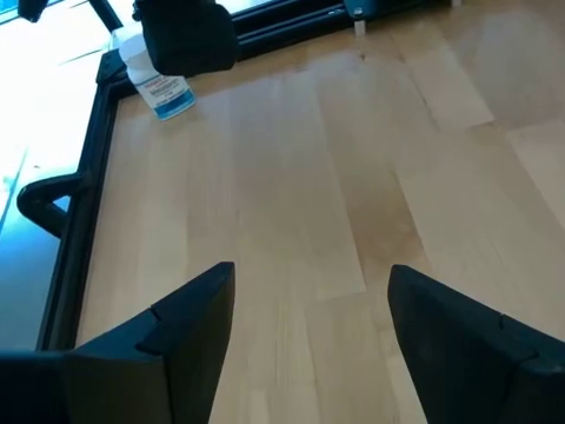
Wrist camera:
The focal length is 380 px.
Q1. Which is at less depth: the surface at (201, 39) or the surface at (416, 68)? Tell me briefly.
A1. Looks like the surface at (201, 39).

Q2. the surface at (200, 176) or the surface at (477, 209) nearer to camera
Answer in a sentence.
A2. The surface at (477, 209) is closest.

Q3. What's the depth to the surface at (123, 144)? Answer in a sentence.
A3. I'd estimate 43.6 centimetres.

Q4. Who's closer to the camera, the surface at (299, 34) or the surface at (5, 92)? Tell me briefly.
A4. Should be the surface at (299, 34).

